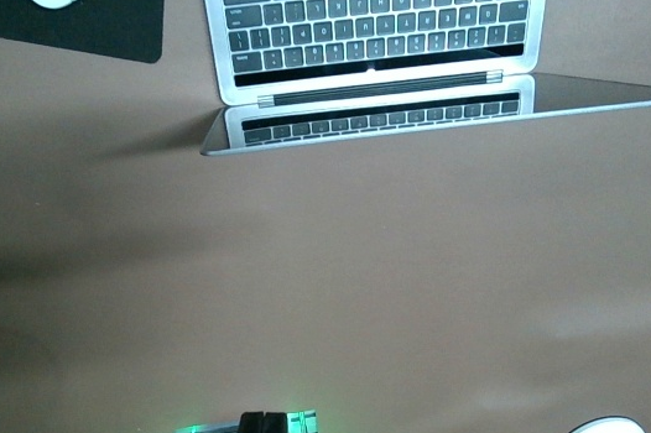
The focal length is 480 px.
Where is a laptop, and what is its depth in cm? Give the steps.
Location: (336, 48)
Edges: (214, 55), (537, 55)
Size in pixels = 537 - 214 = 323 px
Actual size ≈ 30.5 cm
Distance from the camera = focal length * actual size / size in pixels = 480 * 30.5 / 323 = 45.3 cm
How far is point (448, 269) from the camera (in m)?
0.565
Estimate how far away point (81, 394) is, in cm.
60.5
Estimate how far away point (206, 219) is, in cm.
50.8
